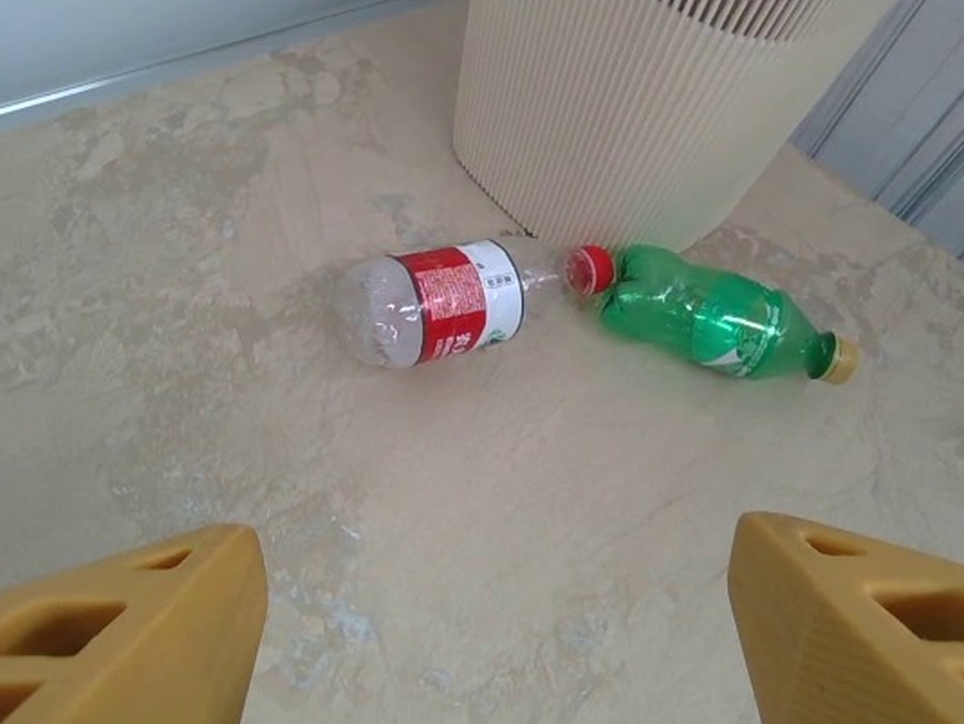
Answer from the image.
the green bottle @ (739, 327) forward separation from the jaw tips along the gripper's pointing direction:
30.5 centimetres
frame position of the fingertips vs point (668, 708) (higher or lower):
higher
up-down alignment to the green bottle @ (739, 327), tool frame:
down 13.4 centimetres
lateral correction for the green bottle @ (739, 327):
right
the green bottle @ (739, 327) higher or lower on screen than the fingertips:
higher
